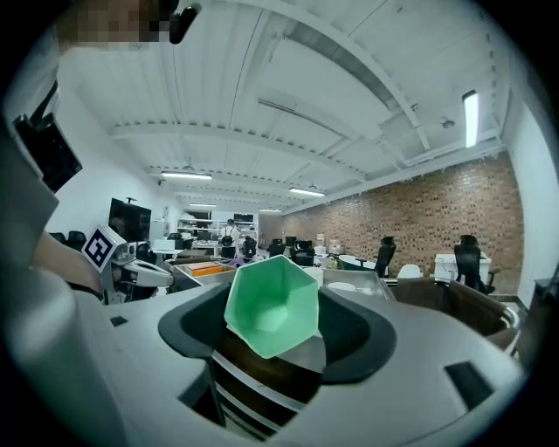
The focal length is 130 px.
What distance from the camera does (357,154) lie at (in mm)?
2319

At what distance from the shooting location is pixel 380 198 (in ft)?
9.075

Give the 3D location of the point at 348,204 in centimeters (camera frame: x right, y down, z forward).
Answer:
(218.3, -51.0, 362.7)

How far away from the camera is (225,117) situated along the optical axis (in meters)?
1.546

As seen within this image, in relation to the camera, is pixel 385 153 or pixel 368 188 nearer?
pixel 385 153

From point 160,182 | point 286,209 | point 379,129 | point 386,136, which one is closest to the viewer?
point 379,129

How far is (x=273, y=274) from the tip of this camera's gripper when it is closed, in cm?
1.3

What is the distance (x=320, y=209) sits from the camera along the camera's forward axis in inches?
184.20

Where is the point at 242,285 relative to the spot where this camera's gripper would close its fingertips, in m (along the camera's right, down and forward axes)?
(-0.018, -0.005, -0.014)

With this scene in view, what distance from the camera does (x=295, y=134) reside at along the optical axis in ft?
6.424

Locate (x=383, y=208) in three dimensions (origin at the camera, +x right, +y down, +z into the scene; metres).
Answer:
(2.631, -0.331, 2.680)

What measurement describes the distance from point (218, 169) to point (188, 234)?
7.667 feet

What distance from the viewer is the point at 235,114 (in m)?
1.520

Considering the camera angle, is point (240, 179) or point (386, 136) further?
point (240, 179)

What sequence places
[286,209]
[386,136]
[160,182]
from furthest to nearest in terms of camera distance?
[286,209], [160,182], [386,136]

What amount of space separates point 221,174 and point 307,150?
2.287 metres

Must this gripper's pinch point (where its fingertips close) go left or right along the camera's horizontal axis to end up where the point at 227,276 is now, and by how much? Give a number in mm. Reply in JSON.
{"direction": "left", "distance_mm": 190}

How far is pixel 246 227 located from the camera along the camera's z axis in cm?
486.2

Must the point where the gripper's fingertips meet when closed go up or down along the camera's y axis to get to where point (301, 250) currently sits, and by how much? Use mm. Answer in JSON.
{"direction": "down", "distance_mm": 492}

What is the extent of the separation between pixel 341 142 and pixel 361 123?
0.852 metres

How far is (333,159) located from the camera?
2.620 metres

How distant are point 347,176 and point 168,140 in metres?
4.233

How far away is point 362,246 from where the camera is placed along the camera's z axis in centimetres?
312.5

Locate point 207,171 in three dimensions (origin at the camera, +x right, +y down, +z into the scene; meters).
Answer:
(-1.821, -1.344, 3.175)

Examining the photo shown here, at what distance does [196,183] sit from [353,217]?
198.57 inches

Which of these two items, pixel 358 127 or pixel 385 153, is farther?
pixel 385 153

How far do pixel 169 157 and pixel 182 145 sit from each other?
65.9cm
